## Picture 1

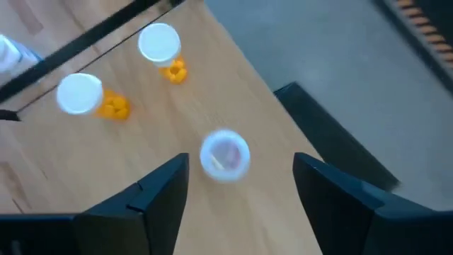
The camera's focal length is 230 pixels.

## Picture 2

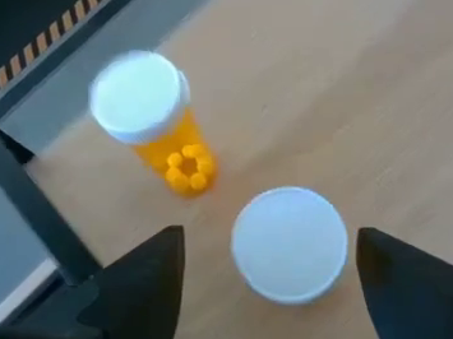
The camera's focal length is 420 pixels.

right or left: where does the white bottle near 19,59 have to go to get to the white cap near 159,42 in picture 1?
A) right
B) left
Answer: A
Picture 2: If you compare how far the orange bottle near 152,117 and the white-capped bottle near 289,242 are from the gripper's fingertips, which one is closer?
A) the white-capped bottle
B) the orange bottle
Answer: A
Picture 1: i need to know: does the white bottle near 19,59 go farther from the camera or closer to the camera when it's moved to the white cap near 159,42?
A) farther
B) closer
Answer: B
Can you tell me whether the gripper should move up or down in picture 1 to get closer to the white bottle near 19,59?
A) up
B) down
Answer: A
